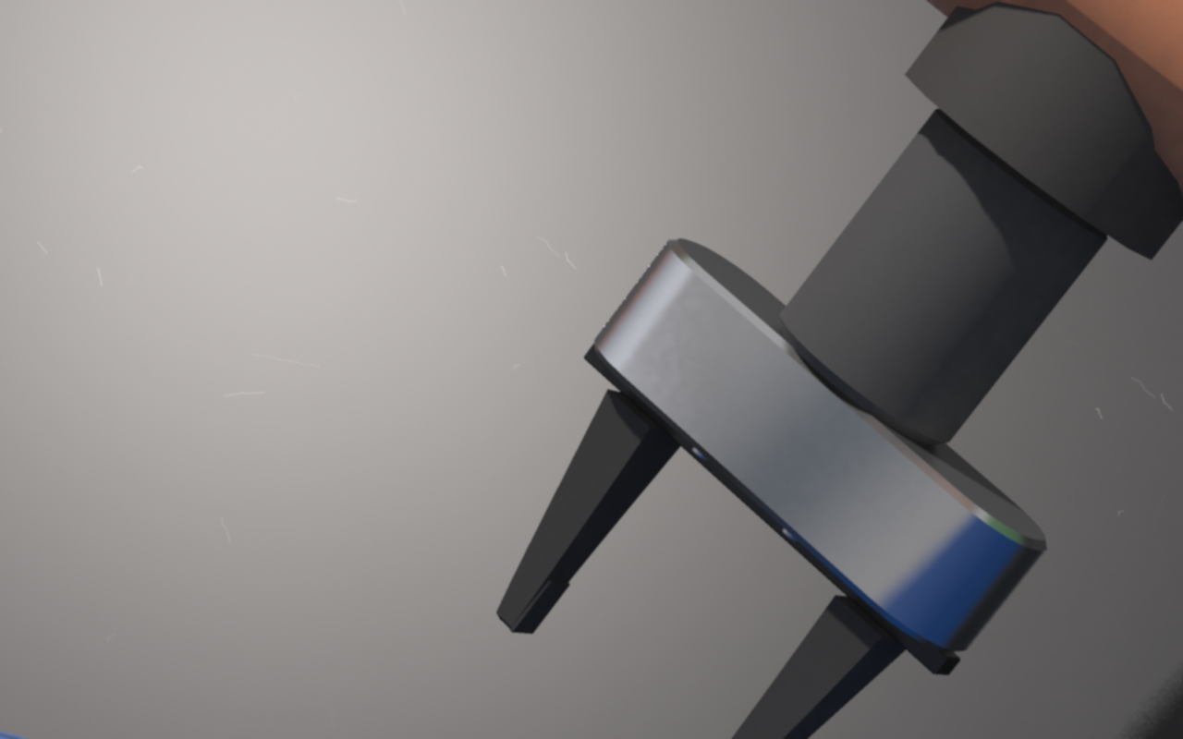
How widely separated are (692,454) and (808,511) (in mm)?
49

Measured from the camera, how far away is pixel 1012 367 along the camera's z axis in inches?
43.26

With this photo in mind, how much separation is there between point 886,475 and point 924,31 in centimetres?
35.2

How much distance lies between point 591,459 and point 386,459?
8.26 inches

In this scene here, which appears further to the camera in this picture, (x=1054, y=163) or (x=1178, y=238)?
(x=1178, y=238)

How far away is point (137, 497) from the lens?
1.080 meters

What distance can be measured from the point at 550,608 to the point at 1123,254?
0.305m

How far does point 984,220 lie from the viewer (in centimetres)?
82.7

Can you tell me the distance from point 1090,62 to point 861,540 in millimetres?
134

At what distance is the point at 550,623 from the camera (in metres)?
1.062

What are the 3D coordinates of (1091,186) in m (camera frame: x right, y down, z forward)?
(0.124, -0.046, 0.812)

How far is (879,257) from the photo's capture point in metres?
0.837

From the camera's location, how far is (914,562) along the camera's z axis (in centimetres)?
82.9

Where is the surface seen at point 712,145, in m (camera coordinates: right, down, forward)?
(0.042, -0.078, 1.133)

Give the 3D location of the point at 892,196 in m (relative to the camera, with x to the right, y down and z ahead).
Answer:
(0.077, -0.045, 0.842)

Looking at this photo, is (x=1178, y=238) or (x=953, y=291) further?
(x=1178, y=238)

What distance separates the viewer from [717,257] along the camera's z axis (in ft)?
2.944

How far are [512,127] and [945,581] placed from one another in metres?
0.358

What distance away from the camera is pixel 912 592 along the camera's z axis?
82.9 centimetres

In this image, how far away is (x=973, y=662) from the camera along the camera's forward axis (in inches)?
41.57
